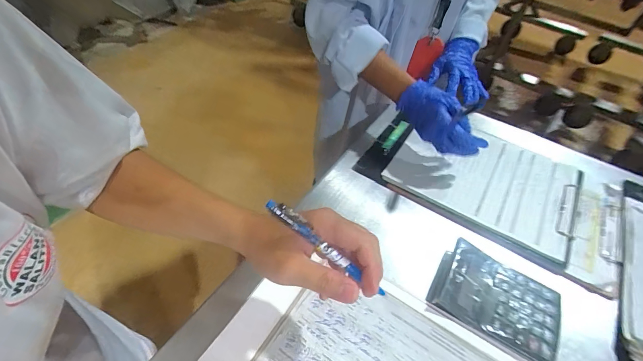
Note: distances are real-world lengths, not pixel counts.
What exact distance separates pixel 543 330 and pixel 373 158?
339 millimetres

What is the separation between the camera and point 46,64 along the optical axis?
233 mm

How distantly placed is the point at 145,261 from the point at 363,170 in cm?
115.2

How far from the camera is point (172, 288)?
48.18 inches

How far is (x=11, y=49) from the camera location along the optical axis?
20.6cm

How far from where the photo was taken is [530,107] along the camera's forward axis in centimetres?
233.4

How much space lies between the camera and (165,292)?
121.5cm

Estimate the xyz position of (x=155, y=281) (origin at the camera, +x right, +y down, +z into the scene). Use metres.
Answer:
(-0.665, 0.404, 1.246)

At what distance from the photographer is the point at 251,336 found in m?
0.36

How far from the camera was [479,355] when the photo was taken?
1.176 feet

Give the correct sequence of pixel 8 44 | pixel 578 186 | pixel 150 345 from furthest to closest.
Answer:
pixel 150 345 > pixel 578 186 > pixel 8 44

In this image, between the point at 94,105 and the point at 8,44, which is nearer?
the point at 8,44

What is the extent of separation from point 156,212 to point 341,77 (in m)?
0.40

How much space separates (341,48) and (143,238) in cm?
117.6

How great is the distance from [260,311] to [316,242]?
17.5 cm

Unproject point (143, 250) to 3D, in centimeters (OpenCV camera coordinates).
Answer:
(-73.9, 28.9, 128.7)

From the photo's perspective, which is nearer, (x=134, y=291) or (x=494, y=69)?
(x=134, y=291)

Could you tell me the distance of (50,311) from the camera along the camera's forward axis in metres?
0.32

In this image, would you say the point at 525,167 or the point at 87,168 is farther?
the point at 525,167

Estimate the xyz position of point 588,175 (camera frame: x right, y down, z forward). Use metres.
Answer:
(0.488, -0.010, 0.567)

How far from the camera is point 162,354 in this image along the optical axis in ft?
1.19

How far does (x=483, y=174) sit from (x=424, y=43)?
366 millimetres

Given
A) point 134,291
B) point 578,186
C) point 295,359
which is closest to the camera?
point 295,359
